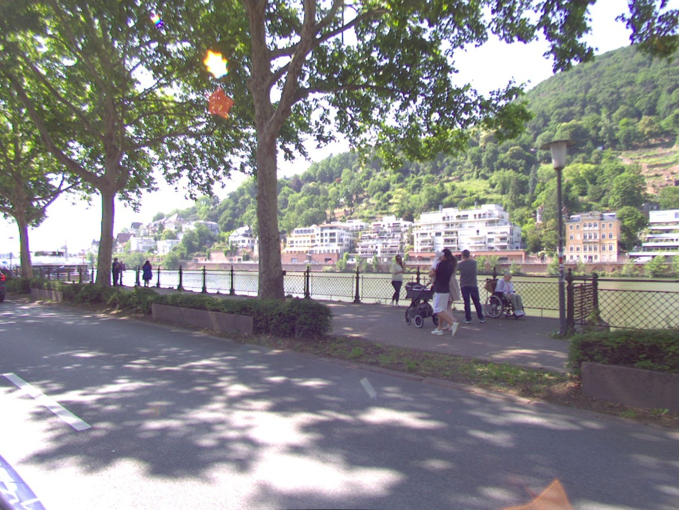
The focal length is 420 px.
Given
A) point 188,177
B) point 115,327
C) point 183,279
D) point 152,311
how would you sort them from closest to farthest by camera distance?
point 115,327 → point 152,311 → point 183,279 → point 188,177

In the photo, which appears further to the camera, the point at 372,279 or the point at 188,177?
the point at 188,177

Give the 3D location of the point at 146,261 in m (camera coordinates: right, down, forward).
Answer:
(-11.61, 0.39, 25.26)

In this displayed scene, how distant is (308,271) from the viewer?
55.6 ft

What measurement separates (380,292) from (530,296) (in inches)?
195

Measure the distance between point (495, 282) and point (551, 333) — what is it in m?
2.82

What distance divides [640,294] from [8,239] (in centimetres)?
4584

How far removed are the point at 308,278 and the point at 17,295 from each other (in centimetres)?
1500

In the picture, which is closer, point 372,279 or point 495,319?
point 495,319

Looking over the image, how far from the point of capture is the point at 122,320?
1171cm

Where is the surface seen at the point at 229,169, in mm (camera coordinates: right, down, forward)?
(-5864, -4414, 22437)

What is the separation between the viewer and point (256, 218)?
457 inches

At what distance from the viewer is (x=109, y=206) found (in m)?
19.6

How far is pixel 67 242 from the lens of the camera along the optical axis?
69.9m

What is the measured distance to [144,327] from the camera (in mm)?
10389

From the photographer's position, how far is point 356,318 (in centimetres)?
1121

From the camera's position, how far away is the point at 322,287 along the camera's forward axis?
16.6 m

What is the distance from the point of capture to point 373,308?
1343 cm

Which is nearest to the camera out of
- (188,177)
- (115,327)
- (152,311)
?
(115,327)

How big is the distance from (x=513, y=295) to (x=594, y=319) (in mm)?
2469

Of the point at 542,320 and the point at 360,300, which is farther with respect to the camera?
the point at 360,300

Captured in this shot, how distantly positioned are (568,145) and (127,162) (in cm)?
2457

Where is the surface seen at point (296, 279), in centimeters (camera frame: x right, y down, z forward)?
(-179, 98, 1730)
